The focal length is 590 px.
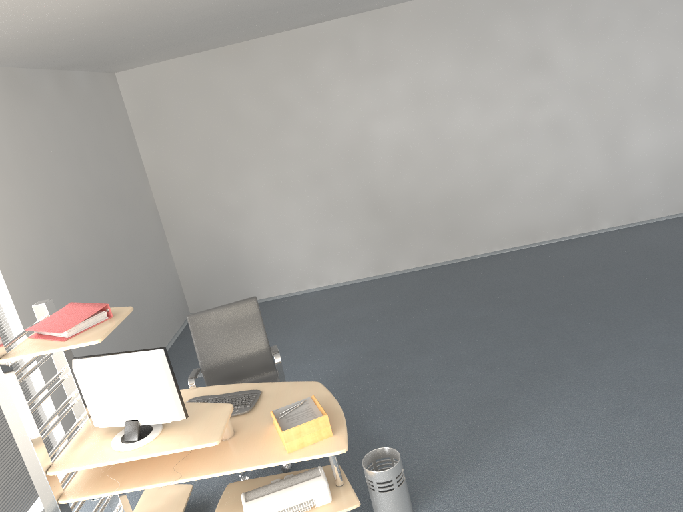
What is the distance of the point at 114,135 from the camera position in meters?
6.29

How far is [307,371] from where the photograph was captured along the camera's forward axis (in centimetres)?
520

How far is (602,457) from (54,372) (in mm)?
3764

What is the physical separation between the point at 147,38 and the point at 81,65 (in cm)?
107

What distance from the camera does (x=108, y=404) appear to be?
9.37 feet

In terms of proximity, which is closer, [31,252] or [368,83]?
[31,252]

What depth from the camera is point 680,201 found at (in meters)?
6.87

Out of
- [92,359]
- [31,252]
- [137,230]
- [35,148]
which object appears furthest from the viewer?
[137,230]

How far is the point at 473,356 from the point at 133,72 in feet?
15.8

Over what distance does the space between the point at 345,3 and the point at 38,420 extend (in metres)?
4.30

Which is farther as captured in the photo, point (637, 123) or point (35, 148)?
point (637, 123)

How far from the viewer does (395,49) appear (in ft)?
21.3

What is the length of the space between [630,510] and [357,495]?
4.74ft

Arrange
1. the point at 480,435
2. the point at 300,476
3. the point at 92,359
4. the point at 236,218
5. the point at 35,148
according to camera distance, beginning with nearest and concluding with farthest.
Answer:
the point at 92,359, the point at 300,476, the point at 480,435, the point at 35,148, the point at 236,218

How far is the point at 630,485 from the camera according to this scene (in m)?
3.06

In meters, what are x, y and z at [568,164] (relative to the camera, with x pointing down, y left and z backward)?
(-1.05, -2.61, -6.79)

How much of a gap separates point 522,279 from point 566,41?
8.74 feet

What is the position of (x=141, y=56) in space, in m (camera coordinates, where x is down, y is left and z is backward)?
(-1.95, 1.95, -5.77)

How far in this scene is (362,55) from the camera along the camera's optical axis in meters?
6.52

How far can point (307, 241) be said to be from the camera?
7.12 m

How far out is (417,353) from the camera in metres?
5.05

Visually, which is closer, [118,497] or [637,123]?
[118,497]

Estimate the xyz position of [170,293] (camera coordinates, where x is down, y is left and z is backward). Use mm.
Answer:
(441, 2000, -6914)
